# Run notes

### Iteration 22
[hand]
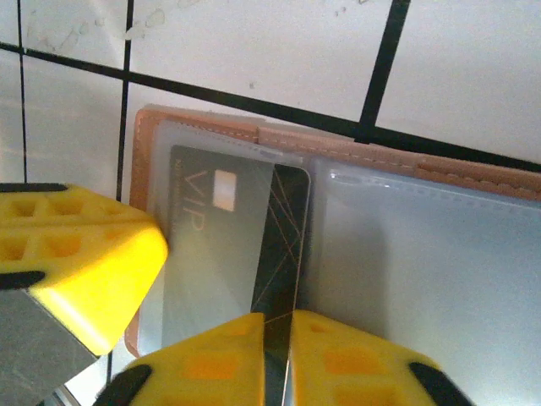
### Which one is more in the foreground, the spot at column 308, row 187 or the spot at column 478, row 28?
The spot at column 478, row 28.

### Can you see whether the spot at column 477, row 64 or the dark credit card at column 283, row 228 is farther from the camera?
The dark credit card at column 283, row 228.

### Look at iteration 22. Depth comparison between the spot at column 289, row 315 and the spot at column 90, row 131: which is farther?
The spot at column 90, row 131.

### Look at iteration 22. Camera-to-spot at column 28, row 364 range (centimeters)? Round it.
Around 9 cm.


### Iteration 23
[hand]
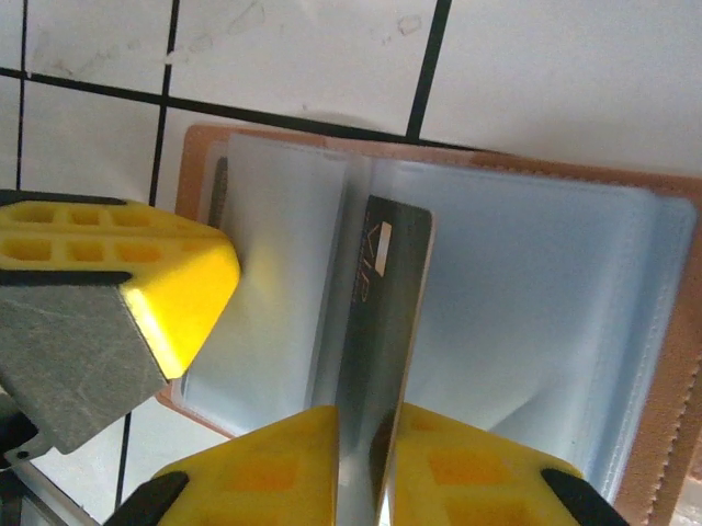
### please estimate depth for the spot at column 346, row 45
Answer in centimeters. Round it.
Around 12 cm.

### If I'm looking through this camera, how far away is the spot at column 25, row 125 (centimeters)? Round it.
Around 21 cm.

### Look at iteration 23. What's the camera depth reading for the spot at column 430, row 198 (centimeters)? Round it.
Around 11 cm.

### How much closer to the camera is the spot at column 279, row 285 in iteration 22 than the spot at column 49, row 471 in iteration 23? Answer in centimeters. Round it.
13 cm.

